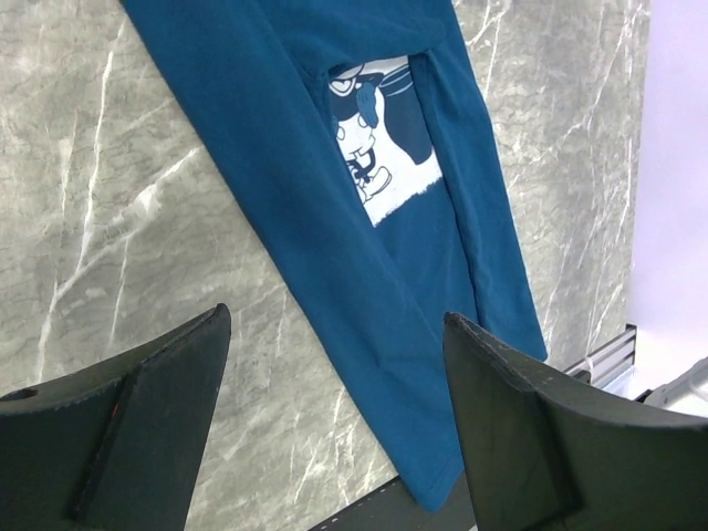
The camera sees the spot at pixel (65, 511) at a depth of 7 cm.
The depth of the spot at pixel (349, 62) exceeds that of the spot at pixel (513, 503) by 21 cm.
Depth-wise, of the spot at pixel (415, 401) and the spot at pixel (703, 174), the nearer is the spot at pixel (415, 401).
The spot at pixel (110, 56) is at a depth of 22 cm.
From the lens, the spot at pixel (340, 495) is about 35 cm away.
